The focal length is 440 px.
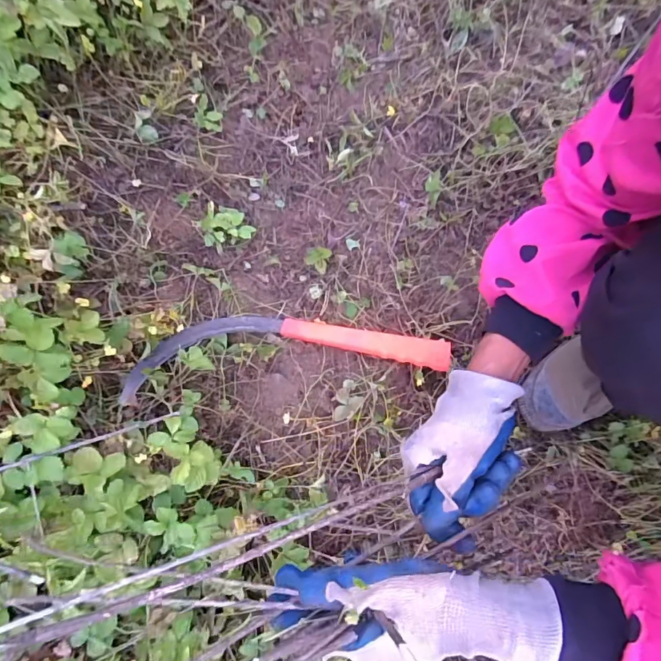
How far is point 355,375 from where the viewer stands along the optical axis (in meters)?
0.495

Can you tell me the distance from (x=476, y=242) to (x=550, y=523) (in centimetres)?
35.0

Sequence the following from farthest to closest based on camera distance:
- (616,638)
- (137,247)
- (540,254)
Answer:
(137,247), (540,254), (616,638)

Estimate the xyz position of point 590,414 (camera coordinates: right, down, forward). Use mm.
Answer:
(312, 100, 505)

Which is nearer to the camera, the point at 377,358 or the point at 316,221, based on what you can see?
the point at 377,358

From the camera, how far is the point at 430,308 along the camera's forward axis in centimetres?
52.9

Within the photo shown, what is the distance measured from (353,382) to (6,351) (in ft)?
1.033

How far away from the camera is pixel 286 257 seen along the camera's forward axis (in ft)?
1.873

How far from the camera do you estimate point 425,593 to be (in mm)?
251

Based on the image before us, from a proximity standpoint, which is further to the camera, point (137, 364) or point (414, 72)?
point (414, 72)

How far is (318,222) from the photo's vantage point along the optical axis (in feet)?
1.885

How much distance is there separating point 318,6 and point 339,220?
0.325 m

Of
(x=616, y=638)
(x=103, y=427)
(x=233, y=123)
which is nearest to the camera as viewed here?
(x=616, y=638)

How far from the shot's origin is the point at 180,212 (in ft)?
1.782

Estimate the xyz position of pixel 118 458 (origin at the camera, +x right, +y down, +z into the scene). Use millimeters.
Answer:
(-194, 118, 410)

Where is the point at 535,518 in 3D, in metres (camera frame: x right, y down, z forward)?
(0.239, 0.219, 0.490)

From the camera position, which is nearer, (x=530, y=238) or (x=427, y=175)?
(x=530, y=238)

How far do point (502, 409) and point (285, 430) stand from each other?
253 mm

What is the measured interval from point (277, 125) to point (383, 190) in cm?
17.1

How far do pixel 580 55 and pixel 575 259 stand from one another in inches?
18.23

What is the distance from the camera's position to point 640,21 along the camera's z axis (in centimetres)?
62.3

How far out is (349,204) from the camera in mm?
564

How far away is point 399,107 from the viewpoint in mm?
576
